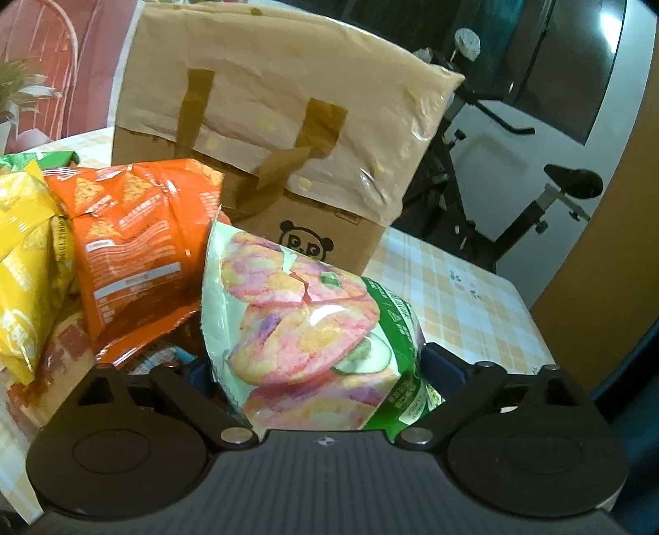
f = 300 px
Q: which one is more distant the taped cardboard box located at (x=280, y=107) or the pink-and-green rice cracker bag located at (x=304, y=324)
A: The farther one is the taped cardboard box.
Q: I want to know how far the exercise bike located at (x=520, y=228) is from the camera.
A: 93 cm, roughly.
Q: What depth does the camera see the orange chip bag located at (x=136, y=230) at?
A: It's 13 cm away.
